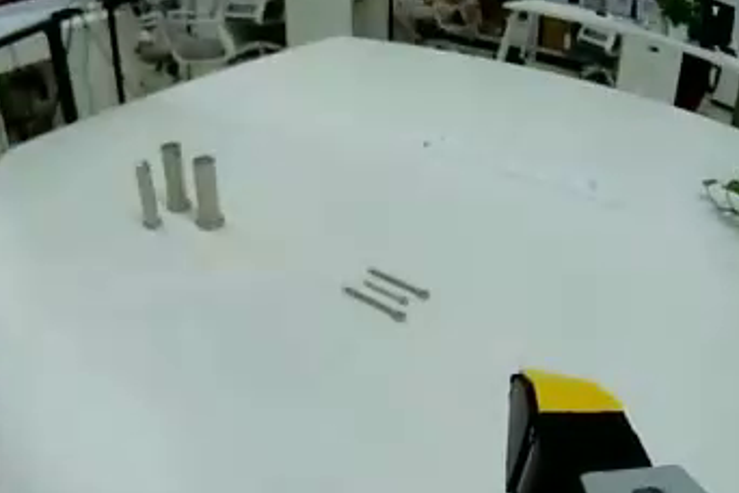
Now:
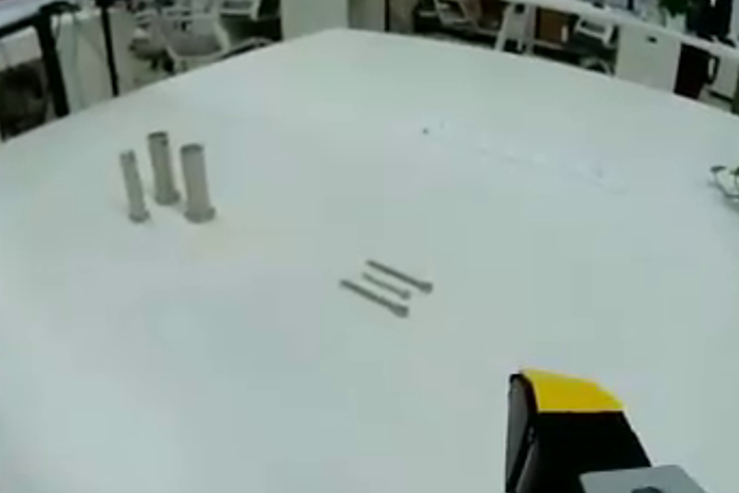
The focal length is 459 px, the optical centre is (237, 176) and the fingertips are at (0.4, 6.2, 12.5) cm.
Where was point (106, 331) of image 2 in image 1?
[120, 334]
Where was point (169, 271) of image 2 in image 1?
[177, 278]
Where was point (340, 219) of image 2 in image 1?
[342, 226]
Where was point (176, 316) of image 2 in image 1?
[187, 320]
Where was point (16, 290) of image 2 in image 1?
[30, 293]
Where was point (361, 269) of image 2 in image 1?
[363, 276]
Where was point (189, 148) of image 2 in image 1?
[201, 159]
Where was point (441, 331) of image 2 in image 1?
[440, 338]
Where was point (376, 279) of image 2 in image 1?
[376, 286]
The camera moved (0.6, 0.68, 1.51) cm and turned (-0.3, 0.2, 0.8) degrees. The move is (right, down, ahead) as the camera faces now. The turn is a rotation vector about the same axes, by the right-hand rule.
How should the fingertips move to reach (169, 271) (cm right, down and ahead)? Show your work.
Same point in image 1: (177, 278)
Lens distortion: small
Corrected for the turn = (177, 278) rotated by (0.3, -0.2, -0.8) degrees = (177, 276)
Parallax in x = 177 − 169 = 8 px, too small to triangulate
Estimated depth ≈ 33.1 cm
Right of the camera ≈ -5.0 cm
Down from the camera ≈ 7.0 cm
Offset = (right, down, depth) − fingertips = (-5.0, 7.0, 33.1) − (0.4, 6.2, 12.5) = (-5.4, 0.8, 20.6) cm
Would closing now pinch that exact spot? no
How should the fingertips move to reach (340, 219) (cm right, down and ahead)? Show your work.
Same point in image 1: (342, 226)
Lens distortion: small
Corrected for the turn = (342, 226) rotated by (0.3, -0.2, -0.8) degrees = (341, 222)
Parallax in y = 222 − 219 = 3 px, too small to triangulate
Estimated depth ≈ 37.3 cm
Right of the camera ≈ 8.5 cm
Down from the camera ≈ 3.6 cm
Offset = (right, down, depth) − fingertips = (8.5, 3.6, 37.3) − (0.4, 6.2, 12.5) = (8.1, -2.6, 24.8) cm
Would closing now pinch that exact spot? no
